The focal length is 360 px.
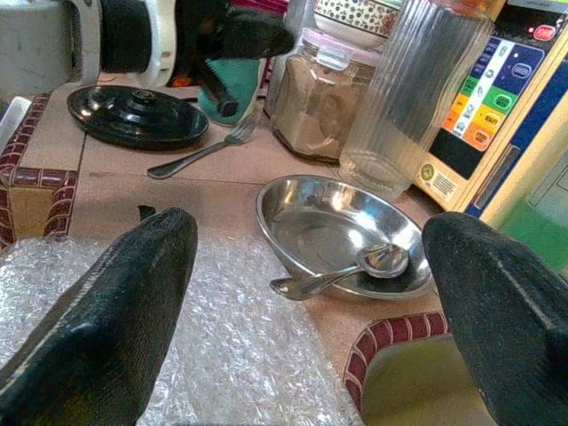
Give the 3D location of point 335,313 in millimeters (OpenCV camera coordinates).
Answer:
(36, 73, 245)

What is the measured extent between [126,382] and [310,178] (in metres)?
0.297

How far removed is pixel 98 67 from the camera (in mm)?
192

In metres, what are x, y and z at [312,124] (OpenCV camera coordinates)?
(0.036, -0.100, 0.428)

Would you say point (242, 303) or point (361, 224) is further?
point (361, 224)

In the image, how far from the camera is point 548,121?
11.94 inches

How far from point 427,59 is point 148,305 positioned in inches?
14.58

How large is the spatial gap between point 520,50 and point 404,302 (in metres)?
0.257

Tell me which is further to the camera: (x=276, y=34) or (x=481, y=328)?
(x=276, y=34)

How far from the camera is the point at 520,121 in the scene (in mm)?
323

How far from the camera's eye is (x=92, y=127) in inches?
14.03

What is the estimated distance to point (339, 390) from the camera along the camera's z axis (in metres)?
0.180

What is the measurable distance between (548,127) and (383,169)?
0.157m

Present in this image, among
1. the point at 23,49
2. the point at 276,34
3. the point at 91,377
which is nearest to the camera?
the point at 91,377

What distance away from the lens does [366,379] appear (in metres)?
0.230

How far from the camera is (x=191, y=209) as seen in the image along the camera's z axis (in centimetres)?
30.4

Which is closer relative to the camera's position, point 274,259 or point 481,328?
point 481,328

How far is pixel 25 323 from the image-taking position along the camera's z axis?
0.169 m

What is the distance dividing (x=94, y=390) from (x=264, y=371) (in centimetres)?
13.7

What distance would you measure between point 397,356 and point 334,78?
11.65 inches

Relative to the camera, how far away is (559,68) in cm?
29.7

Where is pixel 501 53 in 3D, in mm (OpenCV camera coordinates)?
(212, -150, 342)

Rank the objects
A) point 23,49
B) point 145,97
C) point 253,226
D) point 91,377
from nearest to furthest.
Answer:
point 91,377
point 23,49
point 253,226
point 145,97
